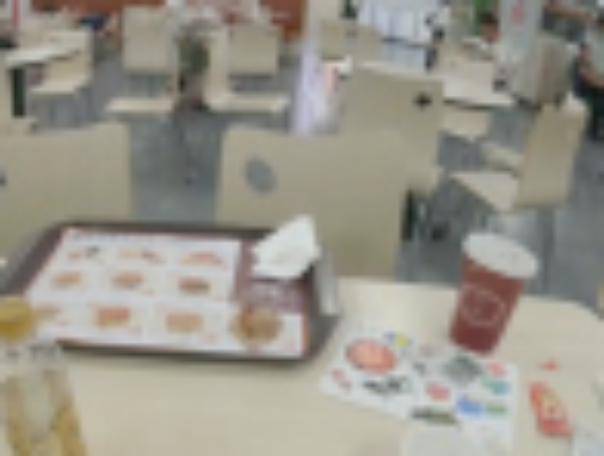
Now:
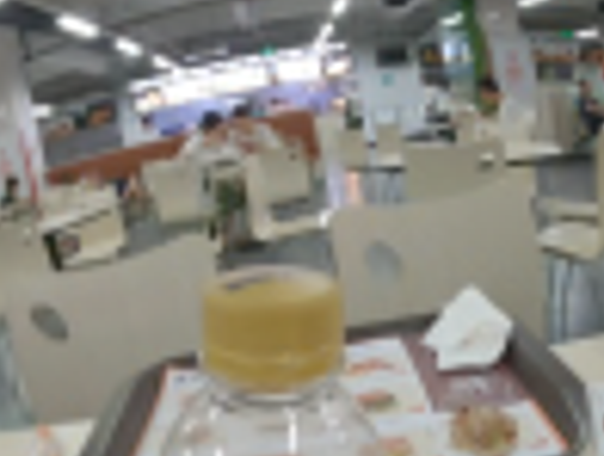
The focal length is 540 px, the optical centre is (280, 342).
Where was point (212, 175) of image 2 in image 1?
[187, 34]
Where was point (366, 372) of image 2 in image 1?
[199, 261]
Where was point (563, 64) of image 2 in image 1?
[577, 22]
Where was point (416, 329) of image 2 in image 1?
[252, 239]
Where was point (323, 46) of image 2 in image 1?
out of view
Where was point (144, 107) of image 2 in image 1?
out of view
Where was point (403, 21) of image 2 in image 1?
out of view
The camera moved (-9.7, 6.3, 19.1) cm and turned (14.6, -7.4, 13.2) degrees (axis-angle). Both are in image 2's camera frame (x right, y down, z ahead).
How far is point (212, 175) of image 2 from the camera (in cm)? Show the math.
Same point in image 1: (187, 34)
Lens distortion: too large to triangulate
Estimated depth: about 373.9 cm
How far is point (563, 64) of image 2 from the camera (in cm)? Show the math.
Same point in image 1: (577, 22)
Lens distortion: too large to triangulate
Estimated depth: about 634.7 cm
